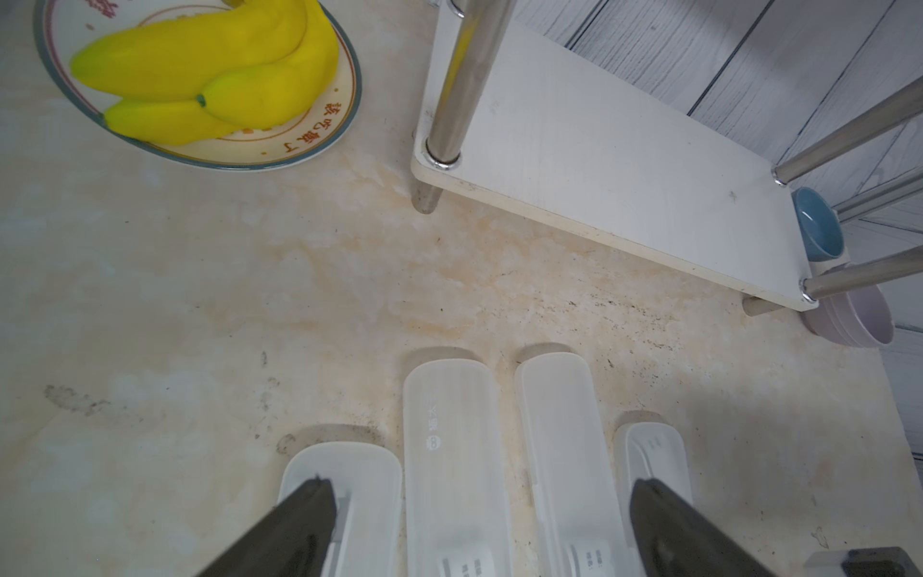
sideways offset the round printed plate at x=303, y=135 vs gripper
Roughly 0.138 m left for the round printed plate at x=303, y=135.
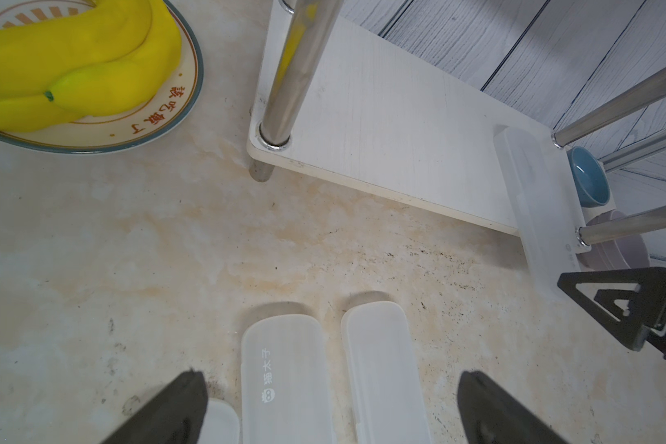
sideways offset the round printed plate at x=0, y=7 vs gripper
Roughly 0.268 m left for the round printed plate at x=0, y=7.
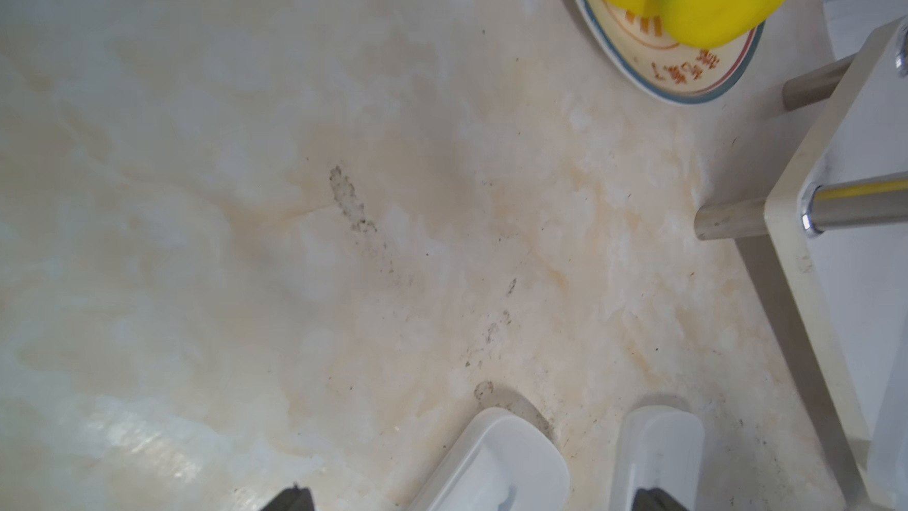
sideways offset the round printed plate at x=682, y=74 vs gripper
Roughly 0.141 m right for the round printed plate at x=682, y=74.
